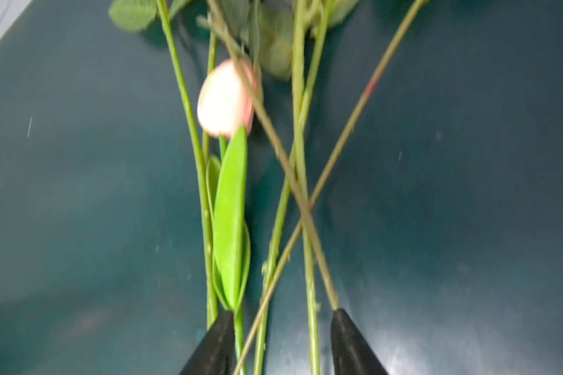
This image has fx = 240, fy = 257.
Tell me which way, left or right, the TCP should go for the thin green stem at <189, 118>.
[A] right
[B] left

B

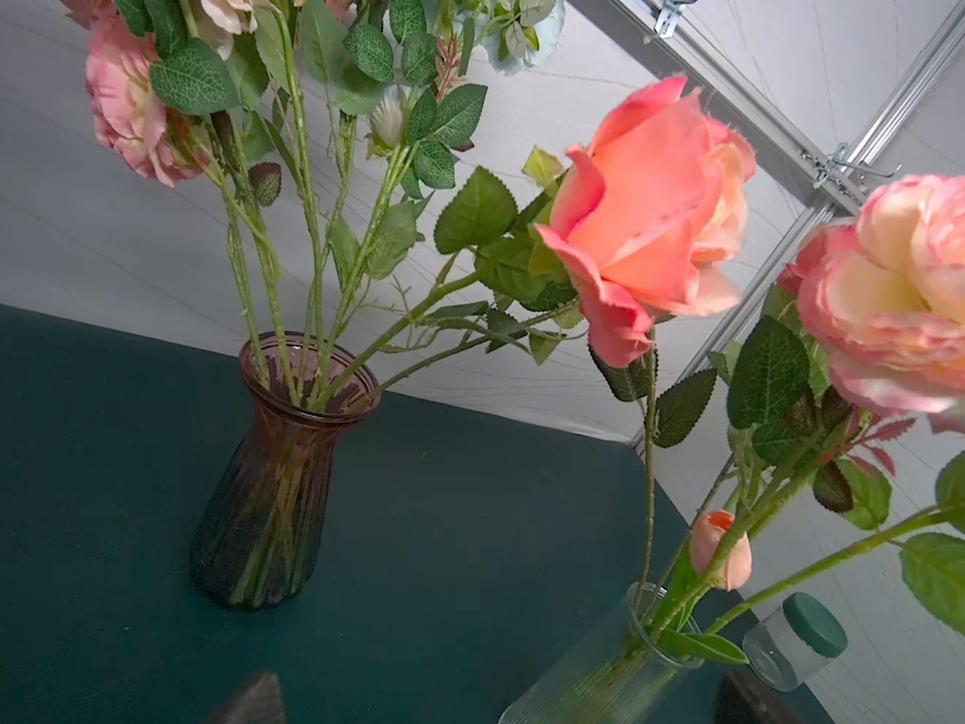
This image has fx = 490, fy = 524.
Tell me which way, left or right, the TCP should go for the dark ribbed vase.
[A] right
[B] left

B

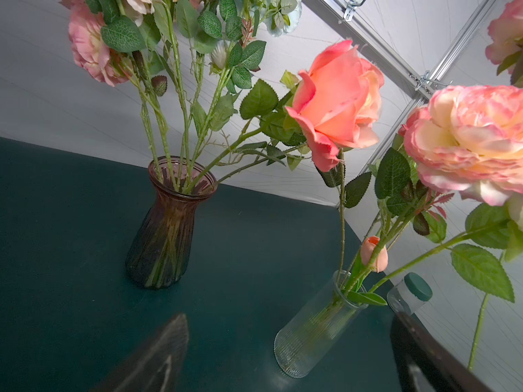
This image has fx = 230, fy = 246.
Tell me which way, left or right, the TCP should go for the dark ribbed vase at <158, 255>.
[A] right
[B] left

B

